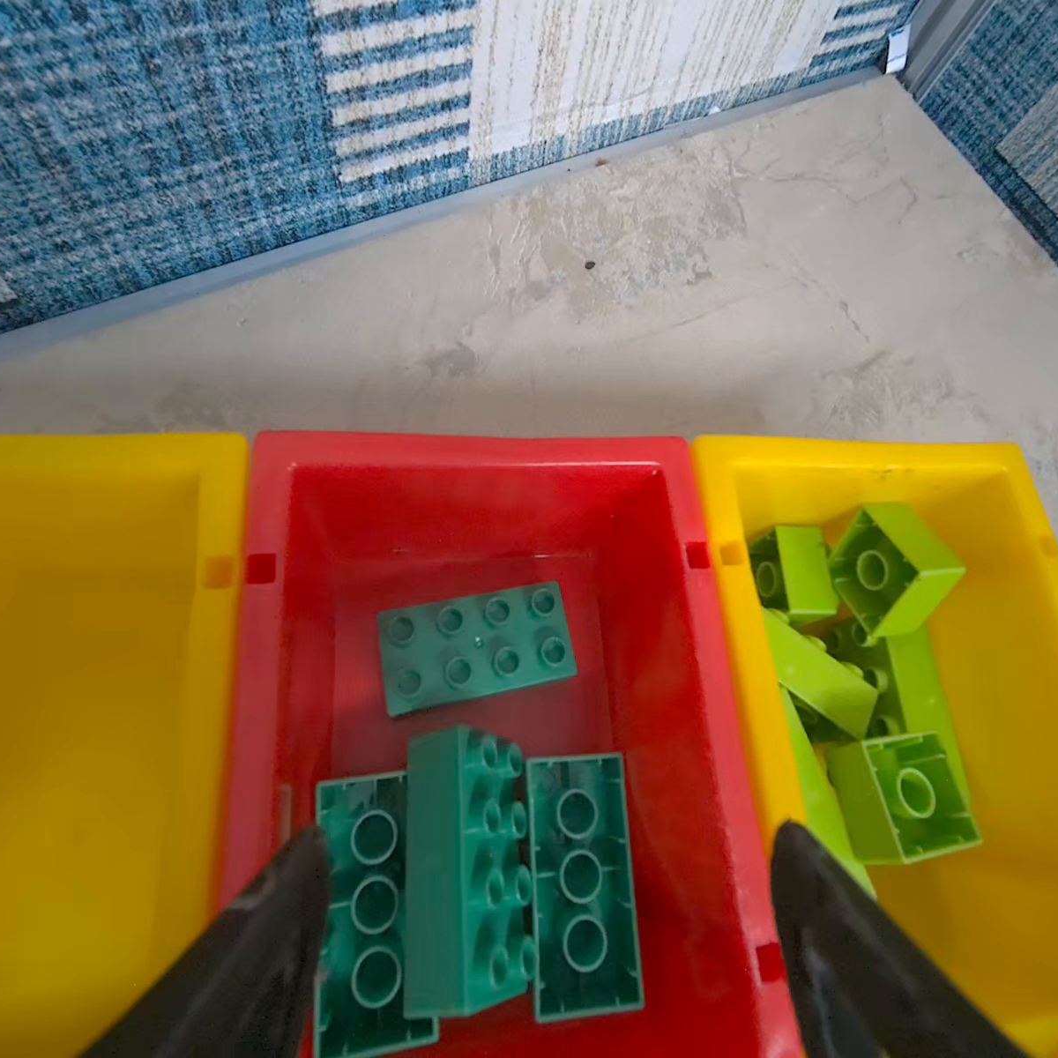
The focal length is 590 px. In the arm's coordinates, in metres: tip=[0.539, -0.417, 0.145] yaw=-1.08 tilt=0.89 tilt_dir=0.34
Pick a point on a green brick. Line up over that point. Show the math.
Green brick: at (463, 871)
Where the gripper would land: (492, 825)
Offset right in the picture ~ -0.007 m
Offset up in the picture ~ -0.010 m
Picture right, in the arm's axes = (cos(yaw), sin(yaw)) = (cos(-1.08), sin(-1.08)) = (0.471, -0.882)
Picture up, in the arm's axes = (-sin(yaw), cos(yaw)) = (0.882, 0.471)
Move = offset right * picture right + offset up * picture up = -0.007 * (0.471, -0.882) + (-0.010) * (0.882, 0.471) = (-0.012, 0.001) m
Target = tip + move = (0.539, -0.417) + (-0.012, 0.001) = (0.527, -0.416) m
Length of the move = sqrt((-0.012)**2 + 0.001**2) = 0.012 m
Lined up before the move (within 0.02 m)? 0.012 < 0.02, so yes
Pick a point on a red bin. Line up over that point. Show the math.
Red bin: at (467, 512)
Where the gripper would land: (492, 825)
Offset right in the picture ~ -0.010 m
Offset up in the picture ~ 0.083 m
Picture right, in the arm's axes = (cos(yaw), sin(yaw)) = (cos(-1.08), sin(-1.08)) = (0.471, -0.882)
Picture up, in the arm's axes = (-sin(yaw), cos(yaw)) = (0.882, 0.471)
Move = offset right * picture right + offset up * picture up = -0.010 * (0.471, -0.882) + 0.083 * (0.882, 0.471) = (0.068, 0.048) m
Target = tip + move = (0.539, -0.417) + (0.068, 0.048) = (0.607, -0.369) m
Length of the move = sqrt(0.068**2 + 0.048**2) = 0.083 m
Lined up before the move (within 0.02 m)? 0.083 >= 0.02, so no
